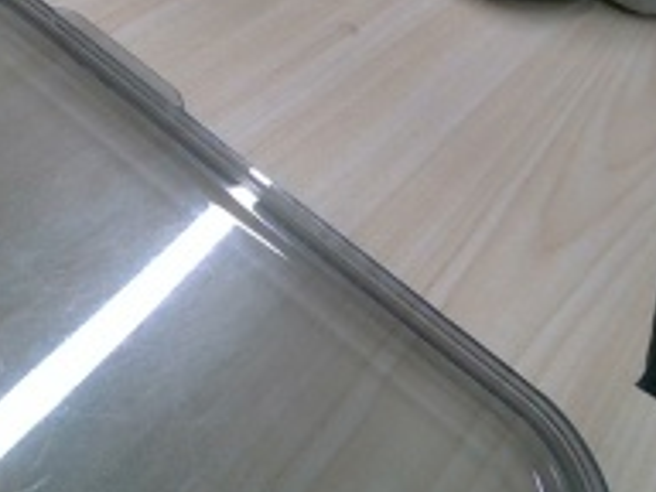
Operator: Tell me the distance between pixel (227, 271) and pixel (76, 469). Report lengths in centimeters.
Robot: 5.0
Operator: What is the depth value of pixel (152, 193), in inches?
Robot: 6.3
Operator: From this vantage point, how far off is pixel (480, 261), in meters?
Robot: 0.180
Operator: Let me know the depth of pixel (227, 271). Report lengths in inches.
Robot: 6.1
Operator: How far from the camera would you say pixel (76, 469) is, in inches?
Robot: 4.9
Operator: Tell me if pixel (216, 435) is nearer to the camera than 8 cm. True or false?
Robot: False.
